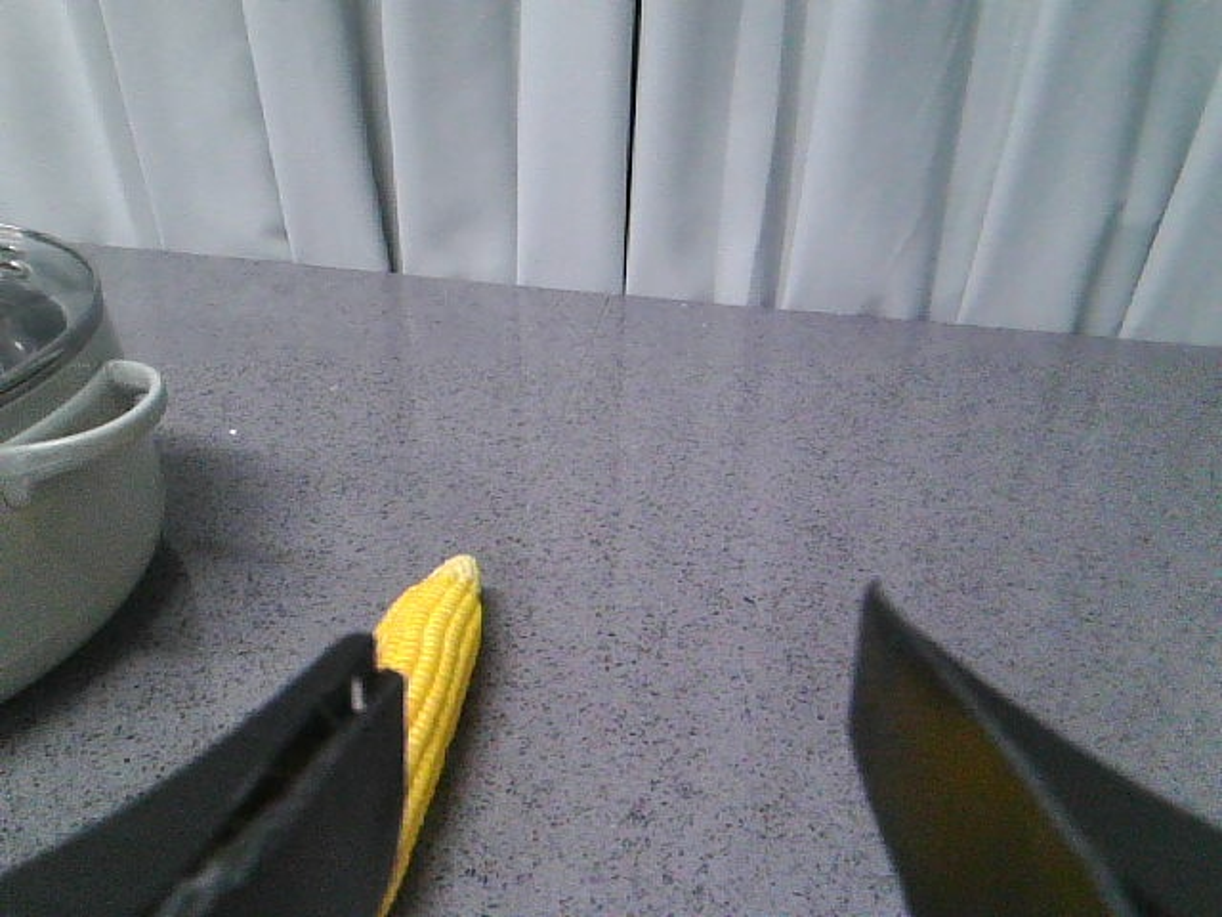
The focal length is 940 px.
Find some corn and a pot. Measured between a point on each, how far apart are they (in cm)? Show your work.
Corn: pixel (426, 639), depth ≈ 37.1 cm
Pot: pixel (83, 491), depth ≈ 37.6 cm
Offset in the image plane ≈ 14.8 cm
Depth offset = 37.6 - 37.1 = 0.5 cm
Distance = √(offset in the image plane² + depth offset²) = √(14.8² + 0.5²) = 14.8 cm
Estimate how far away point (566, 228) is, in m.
0.767
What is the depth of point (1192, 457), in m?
0.590
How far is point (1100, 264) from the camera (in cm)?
72.2
